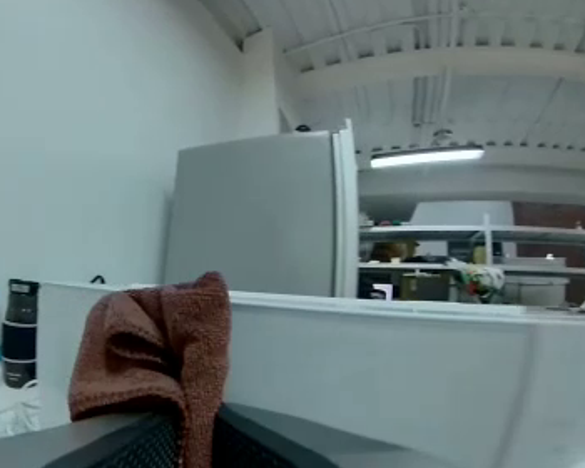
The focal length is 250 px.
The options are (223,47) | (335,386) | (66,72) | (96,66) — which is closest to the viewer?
(335,386)

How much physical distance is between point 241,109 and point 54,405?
1.74 meters

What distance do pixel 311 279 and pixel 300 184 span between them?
0.867ft

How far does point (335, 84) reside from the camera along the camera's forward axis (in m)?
2.18

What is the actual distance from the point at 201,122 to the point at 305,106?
141.6 centimetres

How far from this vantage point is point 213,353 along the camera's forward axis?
0.269ft

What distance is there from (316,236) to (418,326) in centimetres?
61.1

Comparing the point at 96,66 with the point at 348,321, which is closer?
the point at 348,321

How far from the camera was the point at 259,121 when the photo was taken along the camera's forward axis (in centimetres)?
152.0

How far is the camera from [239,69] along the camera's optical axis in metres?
1.67

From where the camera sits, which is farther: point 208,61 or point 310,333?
point 208,61

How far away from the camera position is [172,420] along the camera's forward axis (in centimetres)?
6.9

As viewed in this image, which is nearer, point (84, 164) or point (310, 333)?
point (310, 333)

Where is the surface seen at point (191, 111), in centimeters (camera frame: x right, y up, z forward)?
(-44.1, 60.5, 110.8)

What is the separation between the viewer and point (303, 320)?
9.6 centimetres

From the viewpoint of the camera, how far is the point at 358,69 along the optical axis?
6.942 feet

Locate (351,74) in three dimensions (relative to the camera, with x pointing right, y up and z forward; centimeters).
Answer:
(56.9, 135.4, 214.1)

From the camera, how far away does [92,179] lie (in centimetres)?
60.3

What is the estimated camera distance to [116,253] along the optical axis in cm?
66.4

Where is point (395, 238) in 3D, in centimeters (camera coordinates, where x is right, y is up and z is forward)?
(135.3, -3.2, 346.2)

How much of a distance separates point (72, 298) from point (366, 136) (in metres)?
3.48

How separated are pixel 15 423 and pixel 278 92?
1.92 meters

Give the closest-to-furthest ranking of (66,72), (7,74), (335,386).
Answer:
(335,386) → (7,74) → (66,72)
